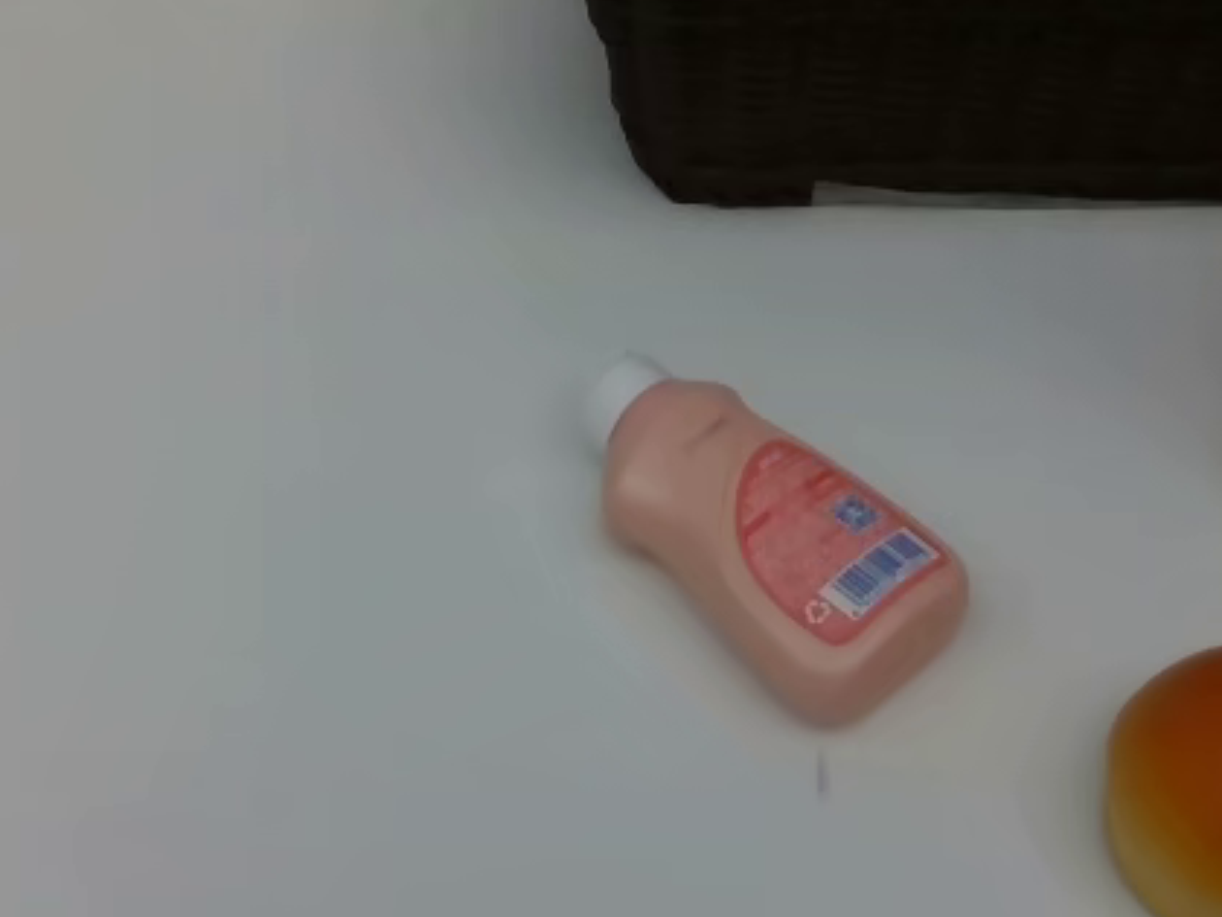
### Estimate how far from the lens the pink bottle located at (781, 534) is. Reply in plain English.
The estimated depth of the pink bottle located at (781, 534) from the camera is 41.8 centimeters.

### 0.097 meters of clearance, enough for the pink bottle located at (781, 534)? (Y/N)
Y

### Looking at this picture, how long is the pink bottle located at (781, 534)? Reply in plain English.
The longest visible dimension of the pink bottle located at (781, 534) is 11.1 centimeters.

